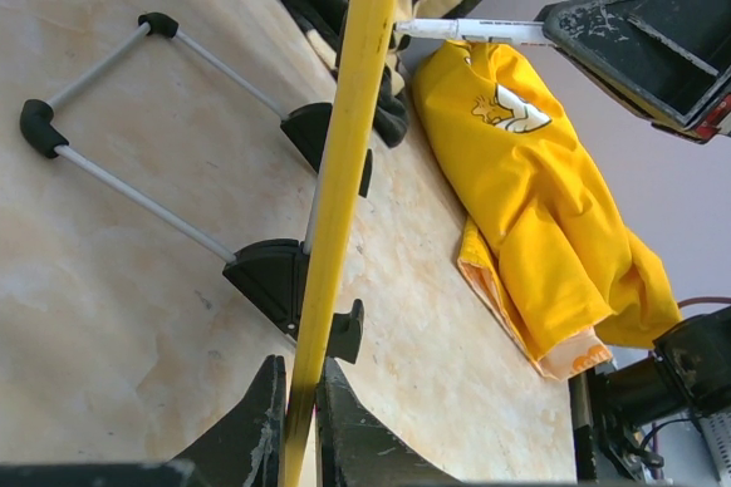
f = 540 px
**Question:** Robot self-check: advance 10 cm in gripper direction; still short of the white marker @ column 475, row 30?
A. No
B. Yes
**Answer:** B

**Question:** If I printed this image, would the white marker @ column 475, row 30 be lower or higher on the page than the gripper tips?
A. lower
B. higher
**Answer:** B

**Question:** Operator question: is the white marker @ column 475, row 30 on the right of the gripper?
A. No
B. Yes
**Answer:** B

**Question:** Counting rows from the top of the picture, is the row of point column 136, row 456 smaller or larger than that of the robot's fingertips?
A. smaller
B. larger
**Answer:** B

